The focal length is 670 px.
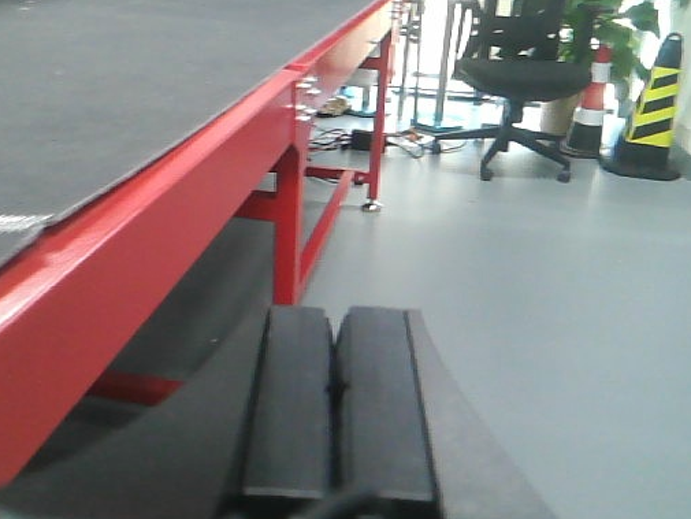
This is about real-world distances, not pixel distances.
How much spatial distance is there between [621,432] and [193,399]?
159.6cm

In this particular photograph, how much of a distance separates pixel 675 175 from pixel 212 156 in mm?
3050

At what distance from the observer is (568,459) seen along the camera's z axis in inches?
56.35

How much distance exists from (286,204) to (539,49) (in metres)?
2.549

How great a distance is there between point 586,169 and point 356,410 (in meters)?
3.361

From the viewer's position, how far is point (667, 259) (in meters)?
2.356

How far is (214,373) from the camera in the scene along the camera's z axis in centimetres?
10.2

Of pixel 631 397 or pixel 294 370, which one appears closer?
pixel 294 370

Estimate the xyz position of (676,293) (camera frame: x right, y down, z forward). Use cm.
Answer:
(101.7, 10.2, 213.6)

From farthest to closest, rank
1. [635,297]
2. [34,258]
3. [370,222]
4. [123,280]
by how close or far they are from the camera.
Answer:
1. [370,222]
2. [635,297]
3. [123,280]
4. [34,258]

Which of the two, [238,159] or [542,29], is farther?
[542,29]

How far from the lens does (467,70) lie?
2983mm

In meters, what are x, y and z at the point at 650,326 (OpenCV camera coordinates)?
(0.849, 0.184, 1.940)

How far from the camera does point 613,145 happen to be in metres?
3.412

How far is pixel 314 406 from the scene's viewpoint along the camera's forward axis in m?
0.096

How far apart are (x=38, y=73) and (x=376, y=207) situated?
72.69 inches

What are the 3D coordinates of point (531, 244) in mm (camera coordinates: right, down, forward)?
(654, -55, 2401)

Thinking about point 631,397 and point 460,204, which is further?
point 460,204

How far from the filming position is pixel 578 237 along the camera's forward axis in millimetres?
2492

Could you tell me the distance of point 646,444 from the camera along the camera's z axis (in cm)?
149.0

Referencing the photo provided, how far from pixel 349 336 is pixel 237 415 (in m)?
0.027

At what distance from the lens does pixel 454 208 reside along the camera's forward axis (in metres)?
2.672

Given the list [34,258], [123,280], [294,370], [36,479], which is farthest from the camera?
[123,280]
